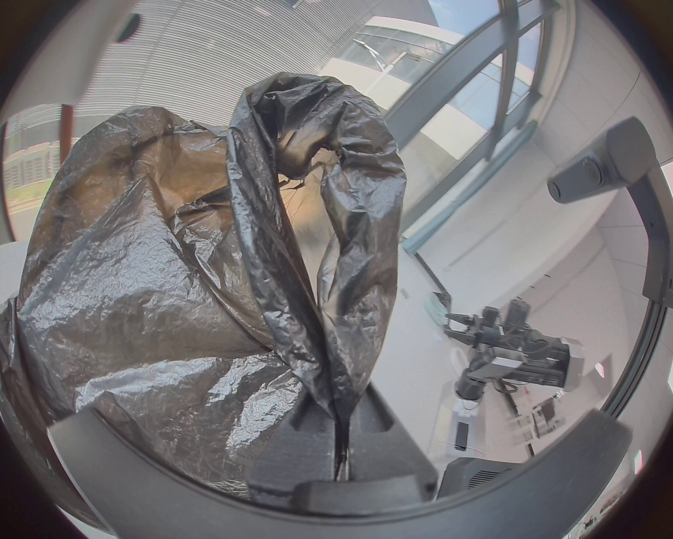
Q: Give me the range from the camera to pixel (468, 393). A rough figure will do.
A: about 377 millimetres
